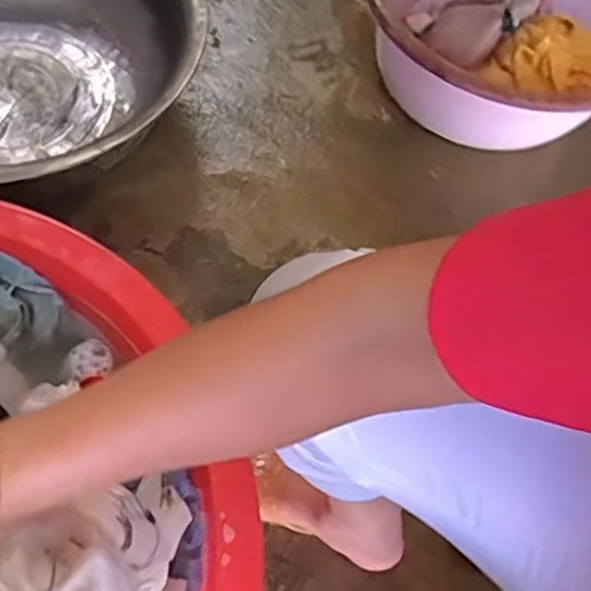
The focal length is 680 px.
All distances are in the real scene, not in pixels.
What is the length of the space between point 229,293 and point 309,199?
0.17 m

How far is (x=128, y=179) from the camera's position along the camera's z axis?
0.88 m

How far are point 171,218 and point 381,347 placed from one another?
600 millimetres

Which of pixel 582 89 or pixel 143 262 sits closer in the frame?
pixel 143 262

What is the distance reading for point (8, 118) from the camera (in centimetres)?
89.6

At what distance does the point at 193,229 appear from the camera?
0.86 metres

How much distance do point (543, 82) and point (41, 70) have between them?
0.67 m

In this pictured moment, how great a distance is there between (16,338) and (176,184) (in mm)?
333

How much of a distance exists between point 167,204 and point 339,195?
0.23 meters

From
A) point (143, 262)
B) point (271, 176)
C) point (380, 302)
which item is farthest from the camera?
point (271, 176)

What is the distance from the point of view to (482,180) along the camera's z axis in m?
0.97

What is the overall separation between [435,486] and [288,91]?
712 millimetres

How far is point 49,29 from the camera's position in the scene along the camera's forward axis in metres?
0.97

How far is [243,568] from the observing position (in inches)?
21.57

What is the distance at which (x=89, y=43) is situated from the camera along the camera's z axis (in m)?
0.97

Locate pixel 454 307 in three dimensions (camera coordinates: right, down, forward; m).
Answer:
(0.063, 0.005, 0.288)

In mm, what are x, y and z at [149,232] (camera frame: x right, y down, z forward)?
(-186, -79, 847)

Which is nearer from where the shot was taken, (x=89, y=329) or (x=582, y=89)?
(x=89, y=329)

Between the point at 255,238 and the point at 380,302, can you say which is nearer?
the point at 380,302

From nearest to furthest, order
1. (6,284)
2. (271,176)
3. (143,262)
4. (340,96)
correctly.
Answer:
(6,284) < (143,262) < (271,176) < (340,96)

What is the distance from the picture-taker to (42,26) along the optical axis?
3.171 feet

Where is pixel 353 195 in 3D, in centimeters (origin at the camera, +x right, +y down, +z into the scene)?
(7.3, -13.2, 91.8)

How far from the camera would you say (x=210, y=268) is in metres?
0.84
